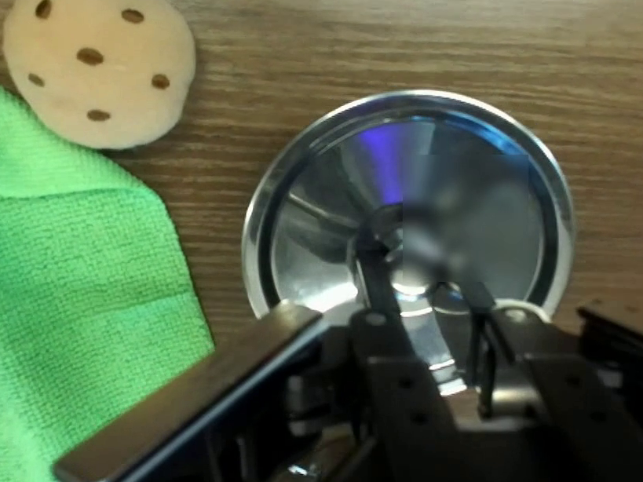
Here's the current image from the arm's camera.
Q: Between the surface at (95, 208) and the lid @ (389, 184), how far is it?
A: Roughly 4.1 in
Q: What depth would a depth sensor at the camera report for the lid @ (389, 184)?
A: Roughly 7.5 in
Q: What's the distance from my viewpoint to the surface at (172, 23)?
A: Roughly 6.9 in
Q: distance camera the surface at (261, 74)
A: Roughly 7.9 in
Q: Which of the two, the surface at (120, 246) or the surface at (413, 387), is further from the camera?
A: The surface at (120, 246)
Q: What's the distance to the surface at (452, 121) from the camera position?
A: Roughly 7.4 in
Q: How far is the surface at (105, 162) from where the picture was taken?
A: Roughly 7.6 in
